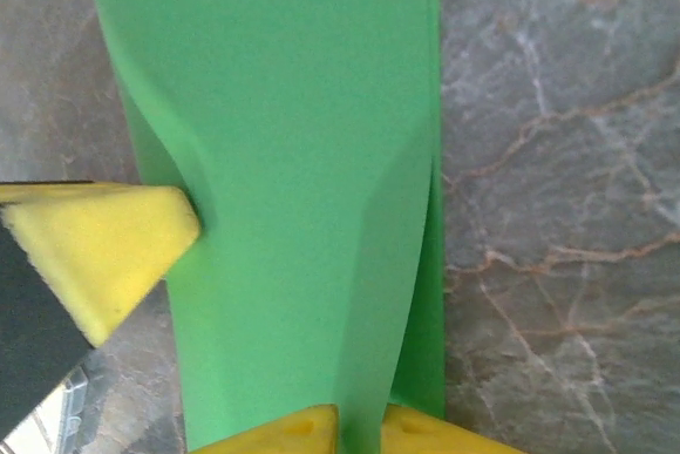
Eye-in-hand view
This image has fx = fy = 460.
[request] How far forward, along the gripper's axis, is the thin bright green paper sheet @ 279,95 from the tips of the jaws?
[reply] 1.2 in in the pointing direction.
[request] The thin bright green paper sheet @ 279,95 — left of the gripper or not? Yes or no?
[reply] yes
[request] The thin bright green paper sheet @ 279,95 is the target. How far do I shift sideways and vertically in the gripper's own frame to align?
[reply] It's 0.6 in left and 2.4 in up in the gripper's frame.
